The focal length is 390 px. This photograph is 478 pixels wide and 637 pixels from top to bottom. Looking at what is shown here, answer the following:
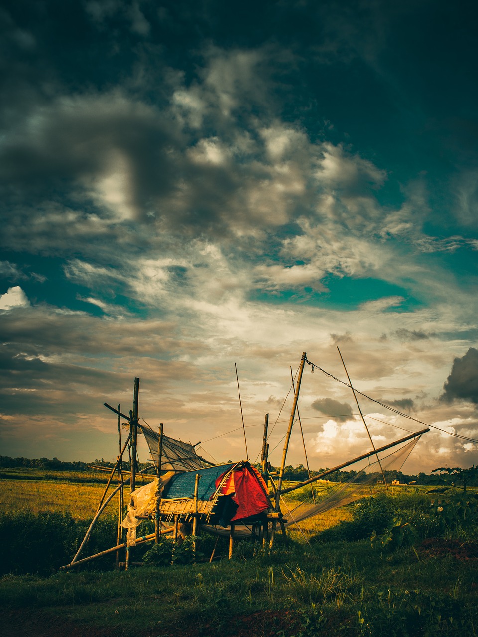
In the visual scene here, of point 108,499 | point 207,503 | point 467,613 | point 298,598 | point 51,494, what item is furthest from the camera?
point 51,494

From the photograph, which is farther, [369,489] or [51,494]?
[51,494]

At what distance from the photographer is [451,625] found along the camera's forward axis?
4.75 m

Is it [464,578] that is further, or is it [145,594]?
[145,594]

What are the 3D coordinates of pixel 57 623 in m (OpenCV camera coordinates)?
(-3.03, 5.10, 6.52)

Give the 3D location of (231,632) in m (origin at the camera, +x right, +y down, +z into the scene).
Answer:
(-0.10, 4.36, 5.42)

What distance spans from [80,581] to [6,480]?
119 ft

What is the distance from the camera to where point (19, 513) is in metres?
15.4

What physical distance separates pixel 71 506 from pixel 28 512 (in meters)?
10.0

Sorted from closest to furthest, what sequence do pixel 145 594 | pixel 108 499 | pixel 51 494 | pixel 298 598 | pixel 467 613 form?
pixel 467 613
pixel 298 598
pixel 145 594
pixel 108 499
pixel 51 494

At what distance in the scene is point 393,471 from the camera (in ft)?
43.5

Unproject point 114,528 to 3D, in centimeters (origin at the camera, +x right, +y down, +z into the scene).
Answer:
(-514, 865, 1609)

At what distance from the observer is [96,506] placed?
24906 mm

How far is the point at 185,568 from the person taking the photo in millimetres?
10102

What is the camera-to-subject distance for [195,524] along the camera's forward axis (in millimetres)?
12625

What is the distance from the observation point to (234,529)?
1343cm

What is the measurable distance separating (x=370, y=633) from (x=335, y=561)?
4.57 m

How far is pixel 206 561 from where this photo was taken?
41.4ft

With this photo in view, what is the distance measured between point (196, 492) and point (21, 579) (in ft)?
17.4

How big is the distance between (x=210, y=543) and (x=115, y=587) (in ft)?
22.7

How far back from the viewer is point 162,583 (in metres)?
8.44

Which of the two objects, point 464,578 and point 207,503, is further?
point 207,503

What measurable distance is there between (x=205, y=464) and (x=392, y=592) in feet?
48.8
